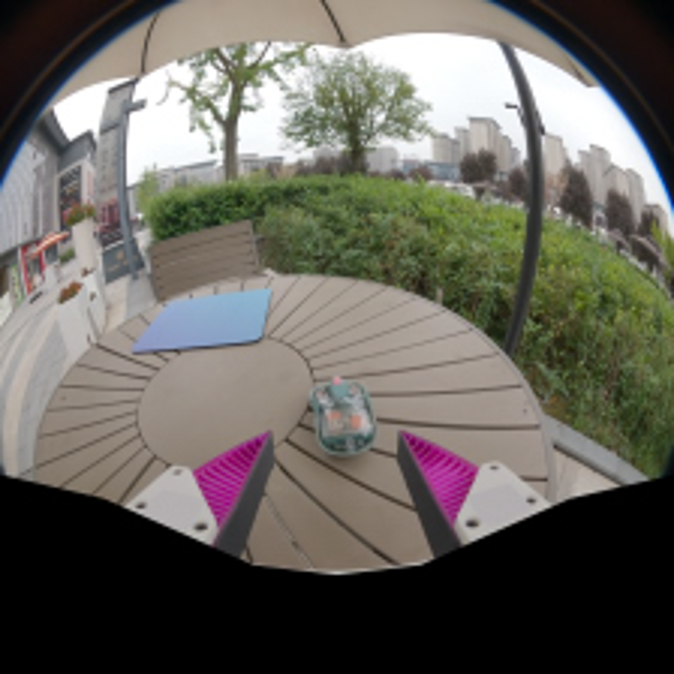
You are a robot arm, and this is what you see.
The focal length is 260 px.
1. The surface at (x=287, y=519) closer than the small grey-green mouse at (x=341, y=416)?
yes
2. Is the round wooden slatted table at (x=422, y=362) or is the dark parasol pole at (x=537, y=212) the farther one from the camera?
The dark parasol pole, it's more distant.
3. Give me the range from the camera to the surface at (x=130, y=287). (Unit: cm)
Maybe 308 cm.
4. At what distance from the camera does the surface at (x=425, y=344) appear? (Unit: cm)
Looks like 37 cm.
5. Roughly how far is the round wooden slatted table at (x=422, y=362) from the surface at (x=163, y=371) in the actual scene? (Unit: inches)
It comes to 15 in.
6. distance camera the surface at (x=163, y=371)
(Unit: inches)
I'd estimate 13 in.
